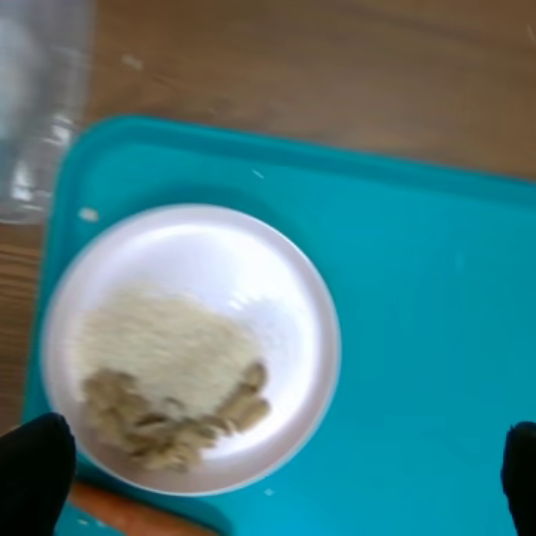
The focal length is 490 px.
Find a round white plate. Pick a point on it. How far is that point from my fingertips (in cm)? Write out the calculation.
Where the fingertips would meet: at (285, 440), depth: about 9.5 cm
Round white plate: at (201, 252), depth: about 32.3 cm
Forward = object depth - fingertip depth = 32.3 - 9.5 = 22.8 cm
Right of the fingertips: about -5.8 cm
Down from the fingertips: about -4.5 cm
Distance = sqrt(forward^2 + right^2 + down^2) = sqrt(22.8^2 + (-5.8)^2 + (-4.5)^2) = 24.0 cm
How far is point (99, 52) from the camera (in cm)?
32.1
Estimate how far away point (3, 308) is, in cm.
31.2
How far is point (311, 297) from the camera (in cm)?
32.8
